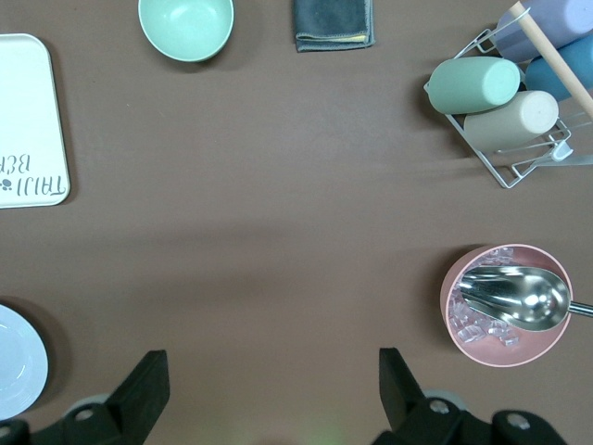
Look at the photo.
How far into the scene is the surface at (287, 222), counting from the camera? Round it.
About 24 inches.
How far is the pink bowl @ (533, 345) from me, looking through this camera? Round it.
About 23 inches from the camera.
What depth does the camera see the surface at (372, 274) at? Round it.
Close to 25 inches.
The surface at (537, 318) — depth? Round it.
22 inches from the camera.
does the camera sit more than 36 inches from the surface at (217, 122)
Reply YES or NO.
NO
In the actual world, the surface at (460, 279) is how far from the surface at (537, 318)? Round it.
They're about 5 inches apart.
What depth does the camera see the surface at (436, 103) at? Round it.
Depth: 21 inches.
